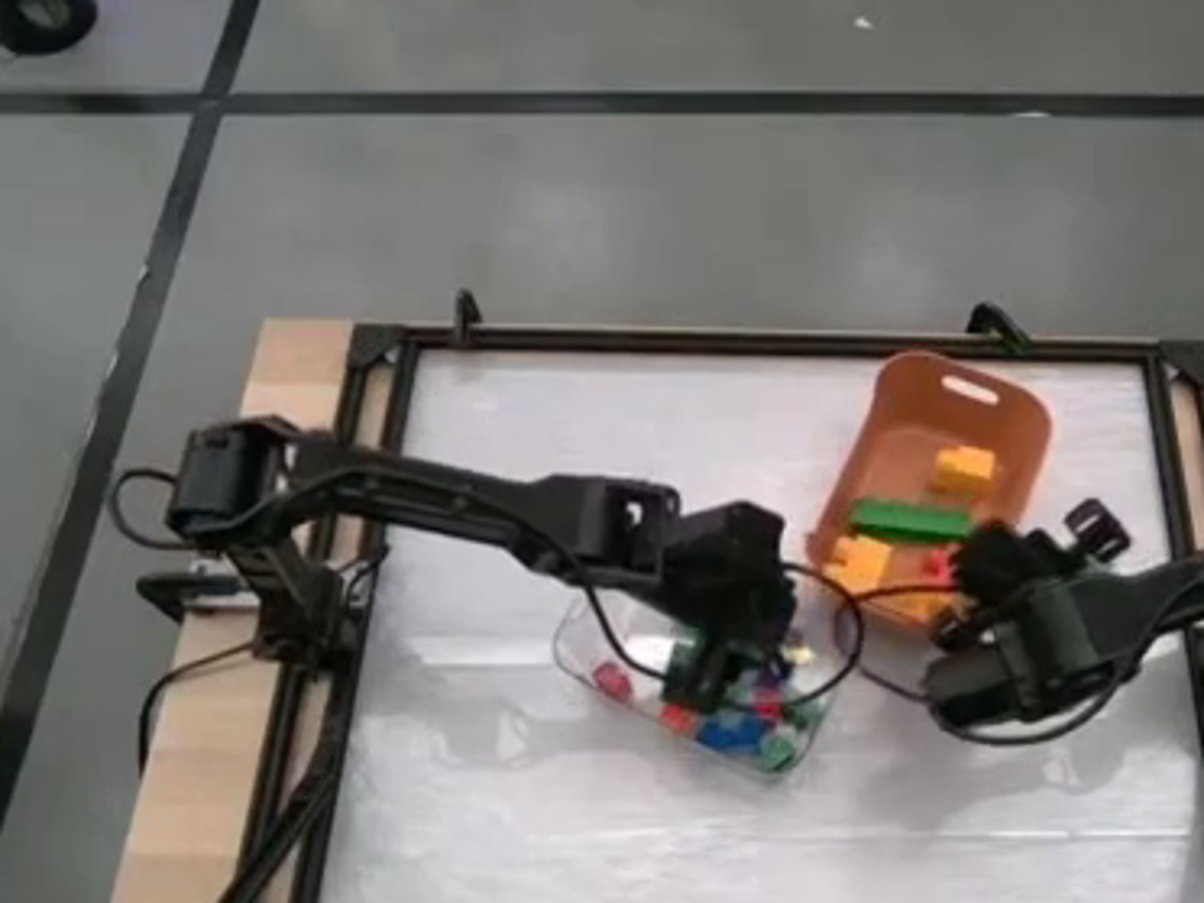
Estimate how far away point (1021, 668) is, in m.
0.74
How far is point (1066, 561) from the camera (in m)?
0.84
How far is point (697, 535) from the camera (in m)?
0.73
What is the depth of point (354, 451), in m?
0.68
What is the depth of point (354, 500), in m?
0.67
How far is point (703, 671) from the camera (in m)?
0.84
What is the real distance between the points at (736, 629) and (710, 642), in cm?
6.0
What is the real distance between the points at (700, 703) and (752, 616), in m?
0.09
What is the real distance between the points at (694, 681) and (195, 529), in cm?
37.9
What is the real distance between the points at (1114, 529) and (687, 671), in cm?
36.3
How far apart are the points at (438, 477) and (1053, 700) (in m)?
0.45
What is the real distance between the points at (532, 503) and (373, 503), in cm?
10.4
